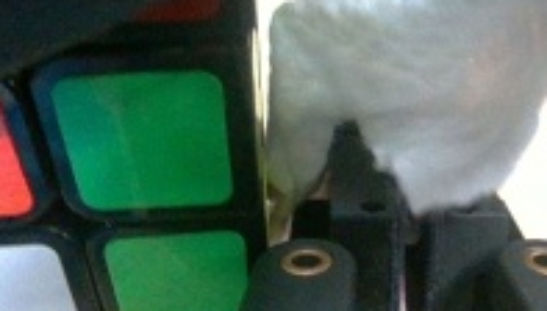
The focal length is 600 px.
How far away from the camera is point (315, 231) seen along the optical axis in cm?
10.0

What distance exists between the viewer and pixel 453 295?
0.09 meters

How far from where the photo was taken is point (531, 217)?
0.20 meters

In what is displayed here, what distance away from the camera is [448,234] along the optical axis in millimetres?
90

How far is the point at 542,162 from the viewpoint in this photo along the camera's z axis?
21.4 centimetres

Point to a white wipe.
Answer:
(442,93)

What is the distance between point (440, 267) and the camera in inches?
3.53

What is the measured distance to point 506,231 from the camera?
91mm
